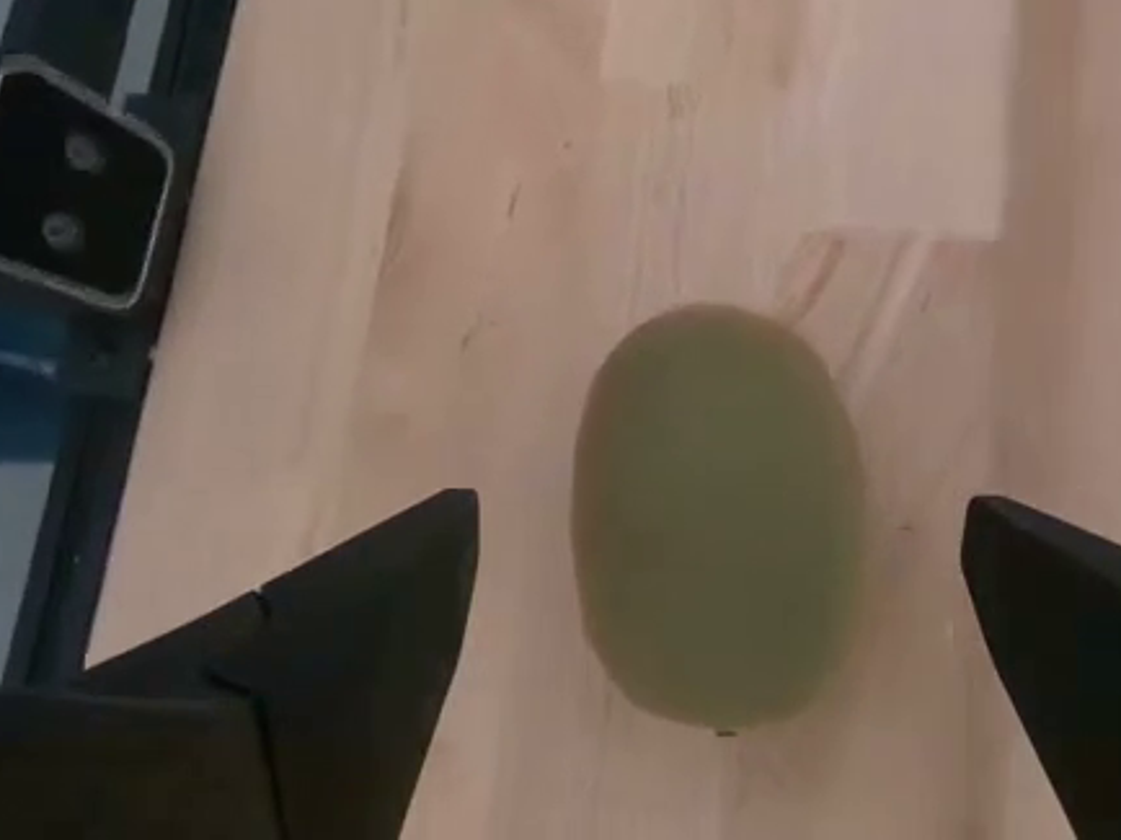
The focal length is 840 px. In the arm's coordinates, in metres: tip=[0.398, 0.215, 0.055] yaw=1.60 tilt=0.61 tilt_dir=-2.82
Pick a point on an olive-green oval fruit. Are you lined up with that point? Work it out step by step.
Olive-green oval fruit: pixel (719, 487)
Where the gripper would land, going straight down: (751, 529)
Gap right in the image ≈ -0.005 m
Gap up in the image ≈ 0.006 m
Image right, in the arm's axes = (cos(yaw), sin(yaw)) = (cos(1.60), sin(1.60)) = (-0.029, 1.000)
Image up, in the arm's axes = (-sin(yaw), cos(yaw)) = (-1.000, -0.029)
Move = gap right × image right + gap up × image up = -0.005 × (-0.029, 1.000) + 0.006 × (-1.000, -0.029) = (-0.006, -0.005) m
Target = tip + move = (0.398, 0.215) + (-0.006, -0.005) = (0.392, 0.210) m
Length of the move = √((-0.006)² + (-0.005)²) = 0.008 m
Lined up (within 0.02 m)? 0.008 < 0.02, so yes
